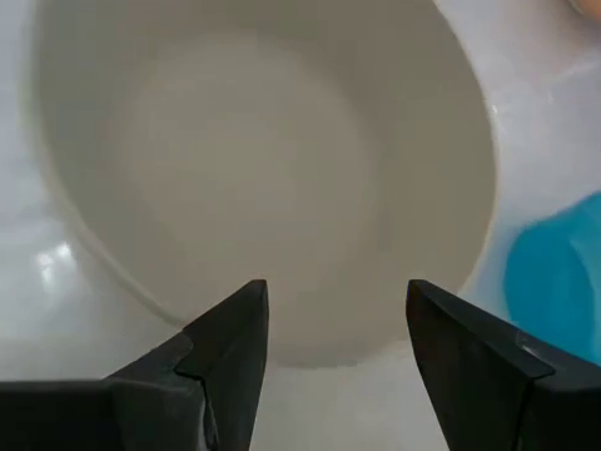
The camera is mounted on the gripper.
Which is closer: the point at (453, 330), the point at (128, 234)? point at (453, 330)
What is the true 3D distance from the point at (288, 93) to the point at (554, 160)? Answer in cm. 23.2
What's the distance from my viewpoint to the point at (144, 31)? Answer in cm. 17.6
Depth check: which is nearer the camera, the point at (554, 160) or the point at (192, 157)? point at (192, 157)
